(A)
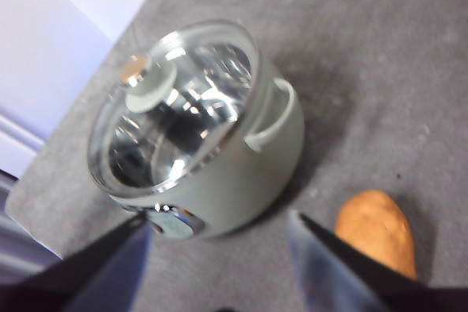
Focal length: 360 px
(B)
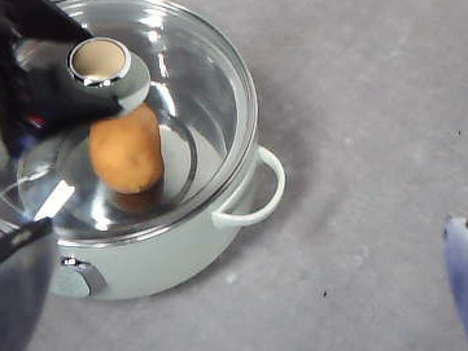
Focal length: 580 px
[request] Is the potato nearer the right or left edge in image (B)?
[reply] left
